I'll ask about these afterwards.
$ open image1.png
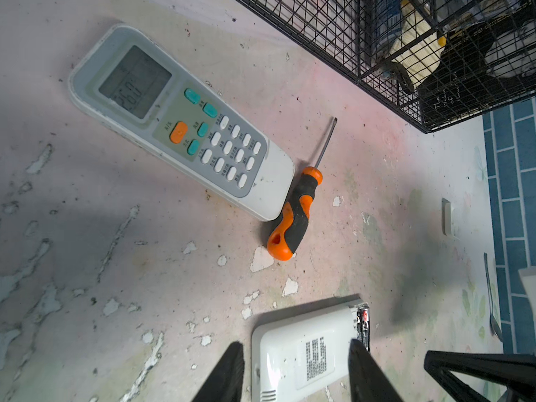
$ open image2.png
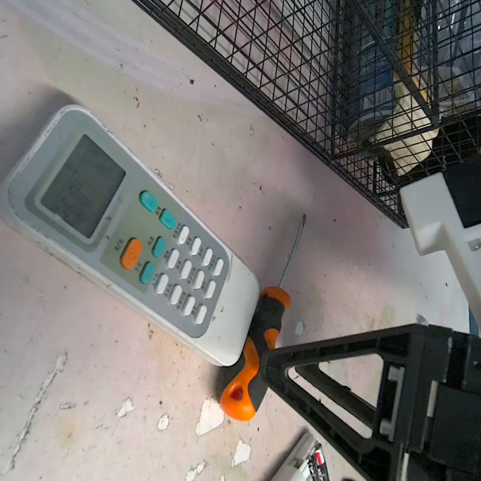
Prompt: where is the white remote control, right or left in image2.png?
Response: left

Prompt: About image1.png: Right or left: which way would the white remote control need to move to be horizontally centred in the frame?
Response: right

